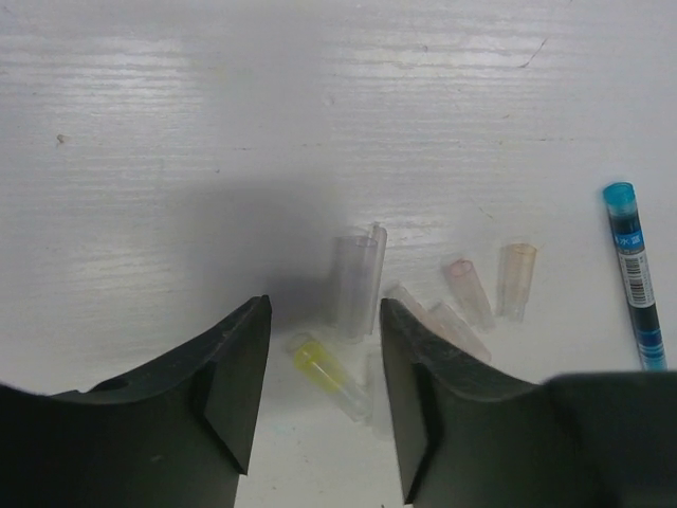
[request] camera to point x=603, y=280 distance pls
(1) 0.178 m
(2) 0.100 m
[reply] (1)
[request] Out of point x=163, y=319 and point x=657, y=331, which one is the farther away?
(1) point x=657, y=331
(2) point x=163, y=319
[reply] (1)
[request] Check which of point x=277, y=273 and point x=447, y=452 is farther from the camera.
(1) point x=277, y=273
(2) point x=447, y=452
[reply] (1)
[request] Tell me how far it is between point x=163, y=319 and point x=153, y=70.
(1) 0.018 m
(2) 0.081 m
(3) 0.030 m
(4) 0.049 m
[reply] (2)
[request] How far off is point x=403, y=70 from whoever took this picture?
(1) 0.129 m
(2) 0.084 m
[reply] (1)
